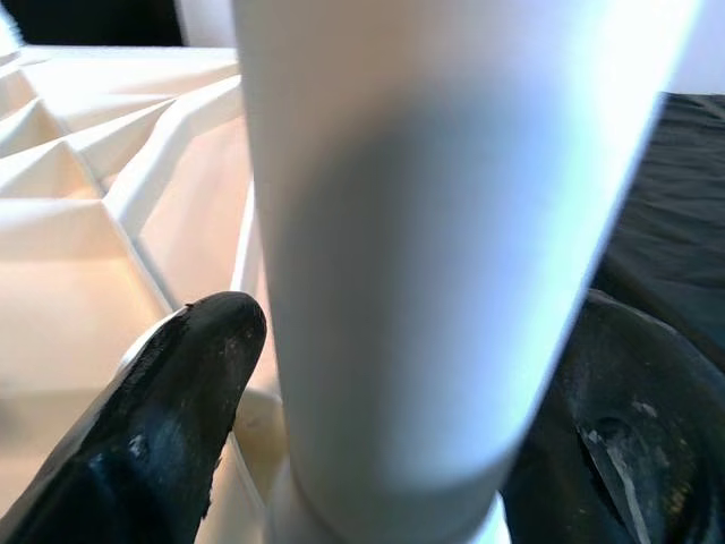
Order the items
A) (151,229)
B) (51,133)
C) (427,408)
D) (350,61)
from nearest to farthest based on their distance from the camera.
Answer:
(350,61) → (427,408) → (151,229) → (51,133)

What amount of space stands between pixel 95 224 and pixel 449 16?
0.626 ft

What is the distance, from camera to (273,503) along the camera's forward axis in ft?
0.287

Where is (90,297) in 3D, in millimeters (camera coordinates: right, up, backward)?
(-94, -10, -157)

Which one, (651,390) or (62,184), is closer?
(651,390)

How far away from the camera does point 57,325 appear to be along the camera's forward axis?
0.146 m

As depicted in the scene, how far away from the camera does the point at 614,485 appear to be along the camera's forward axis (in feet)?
0.226

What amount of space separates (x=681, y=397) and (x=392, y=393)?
0.040 m

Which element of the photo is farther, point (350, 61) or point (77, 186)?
point (77, 186)

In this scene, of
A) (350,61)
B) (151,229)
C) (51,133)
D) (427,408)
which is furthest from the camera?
(51,133)

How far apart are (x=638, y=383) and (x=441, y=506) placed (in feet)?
0.112

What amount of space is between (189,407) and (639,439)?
6.5cm

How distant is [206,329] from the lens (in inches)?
3.03

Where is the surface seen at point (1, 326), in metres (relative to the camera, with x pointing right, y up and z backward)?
(-0.114, -0.019, -0.145)

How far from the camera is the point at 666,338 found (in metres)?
0.069

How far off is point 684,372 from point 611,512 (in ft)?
0.091

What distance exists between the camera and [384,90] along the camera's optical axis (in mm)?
38

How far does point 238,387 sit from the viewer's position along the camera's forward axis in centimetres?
8.0

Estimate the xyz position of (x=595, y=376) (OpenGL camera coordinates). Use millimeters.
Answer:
(37, -17, -73)

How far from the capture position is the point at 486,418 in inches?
2.39

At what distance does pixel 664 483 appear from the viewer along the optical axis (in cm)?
6.2

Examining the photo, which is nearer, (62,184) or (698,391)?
(698,391)
